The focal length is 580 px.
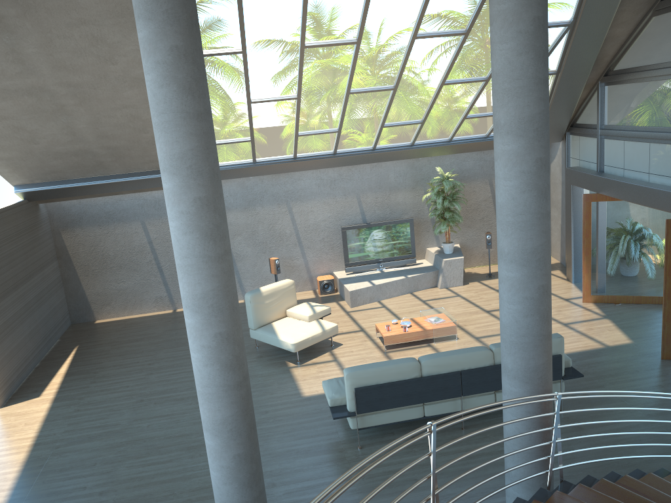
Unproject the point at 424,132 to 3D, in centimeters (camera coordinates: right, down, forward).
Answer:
(167, -222, 1087)

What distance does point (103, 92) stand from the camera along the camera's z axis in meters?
8.05

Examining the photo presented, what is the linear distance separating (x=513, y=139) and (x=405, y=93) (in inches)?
221

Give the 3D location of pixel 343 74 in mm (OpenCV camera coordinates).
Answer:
(120, -2589, 8520)

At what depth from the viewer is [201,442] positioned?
7094 mm

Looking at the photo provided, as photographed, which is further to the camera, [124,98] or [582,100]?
[582,100]

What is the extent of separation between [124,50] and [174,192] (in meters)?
4.45

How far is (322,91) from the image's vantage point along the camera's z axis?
8.87 meters

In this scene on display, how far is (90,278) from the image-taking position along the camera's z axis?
12.0 meters

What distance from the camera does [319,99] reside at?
9.07m

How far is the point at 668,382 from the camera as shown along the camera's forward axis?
24.3ft

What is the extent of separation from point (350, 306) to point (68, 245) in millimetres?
5872

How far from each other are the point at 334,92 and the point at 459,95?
2227 millimetres

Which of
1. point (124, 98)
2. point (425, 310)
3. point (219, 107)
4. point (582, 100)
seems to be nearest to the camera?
point (124, 98)

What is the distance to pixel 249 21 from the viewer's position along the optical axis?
23.1ft

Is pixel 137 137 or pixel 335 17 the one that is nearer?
pixel 335 17

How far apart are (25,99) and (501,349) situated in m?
7.05

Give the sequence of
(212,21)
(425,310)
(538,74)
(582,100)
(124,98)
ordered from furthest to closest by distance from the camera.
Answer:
(582,100), (425,310), (124,98), (212,21), (538,74)

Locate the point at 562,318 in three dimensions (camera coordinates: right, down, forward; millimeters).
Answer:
(3845, 1137, 9840)

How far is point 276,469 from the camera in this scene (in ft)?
21.0

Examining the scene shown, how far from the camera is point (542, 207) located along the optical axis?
13.5 ft

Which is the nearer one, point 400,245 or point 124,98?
point 124,98

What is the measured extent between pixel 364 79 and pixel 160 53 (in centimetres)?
562
